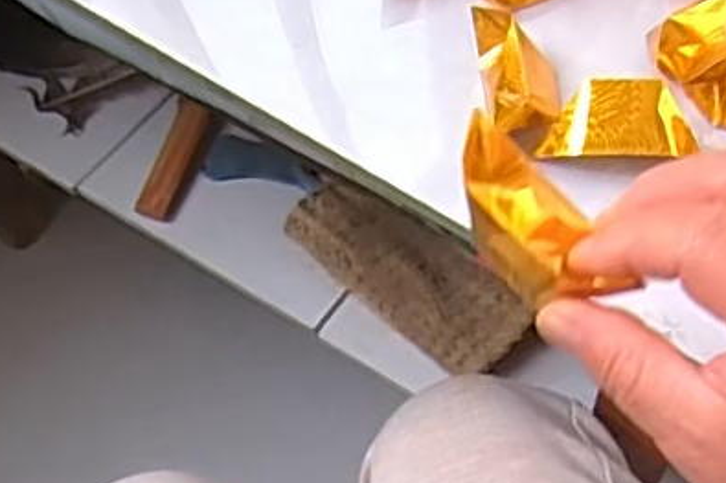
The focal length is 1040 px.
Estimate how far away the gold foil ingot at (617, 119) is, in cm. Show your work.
Opposite edges: (536, 148), (698, 147)
Physical size ≈ 6.6 cm
Size in pixels = √((698 - 536)² + (148 - 147)²) = 162 px
Distance = focal length × physical size / size in pixels = 1040 × 6.6 / 162 = 42.4 cm
